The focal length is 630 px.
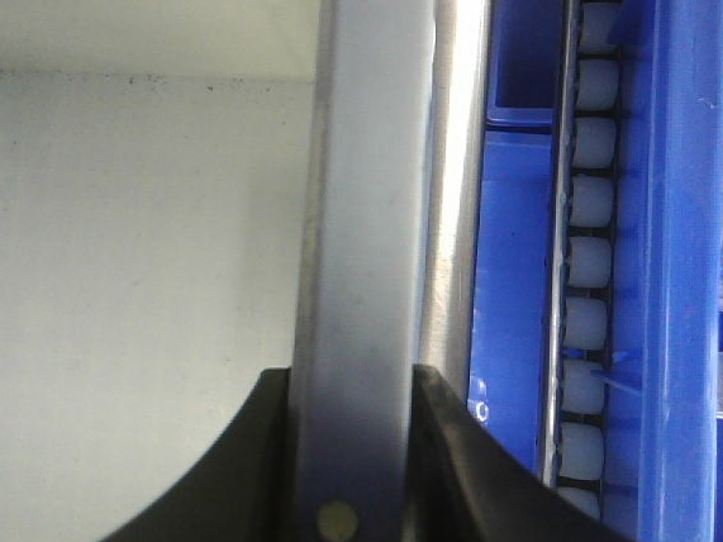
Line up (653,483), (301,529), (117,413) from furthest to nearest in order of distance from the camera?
(117,413) → (653,483) → (301,529)

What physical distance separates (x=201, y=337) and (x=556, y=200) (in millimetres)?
212

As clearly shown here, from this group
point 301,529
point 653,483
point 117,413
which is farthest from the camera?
point 117,413

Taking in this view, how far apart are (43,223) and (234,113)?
115mm

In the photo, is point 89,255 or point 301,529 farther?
point 89,255

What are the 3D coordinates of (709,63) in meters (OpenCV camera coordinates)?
(0.121, -0.072, 0.220)

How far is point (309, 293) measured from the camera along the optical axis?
9.2cm

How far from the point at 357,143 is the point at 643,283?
163 millimetres

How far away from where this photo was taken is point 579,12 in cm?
38.0

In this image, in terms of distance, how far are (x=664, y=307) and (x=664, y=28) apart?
0.101 metres

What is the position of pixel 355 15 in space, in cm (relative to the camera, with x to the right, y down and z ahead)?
(-0.1, -3.9, 9.5)

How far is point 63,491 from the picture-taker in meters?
0.314

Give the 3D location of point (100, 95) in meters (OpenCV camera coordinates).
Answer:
(-0.136, -0.092, 0.324)

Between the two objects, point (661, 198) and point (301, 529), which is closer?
point (301, 529)

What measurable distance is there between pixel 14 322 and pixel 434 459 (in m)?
0.295

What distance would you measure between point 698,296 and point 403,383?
0.520 ft

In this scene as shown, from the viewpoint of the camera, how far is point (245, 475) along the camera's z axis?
0.081 m

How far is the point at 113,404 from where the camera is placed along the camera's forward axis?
31.4cm

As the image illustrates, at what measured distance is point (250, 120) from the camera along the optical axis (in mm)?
317

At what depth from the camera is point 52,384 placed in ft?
1.036

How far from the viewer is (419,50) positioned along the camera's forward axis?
95mm

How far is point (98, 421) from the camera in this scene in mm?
314

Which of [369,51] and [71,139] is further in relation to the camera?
[71,139]
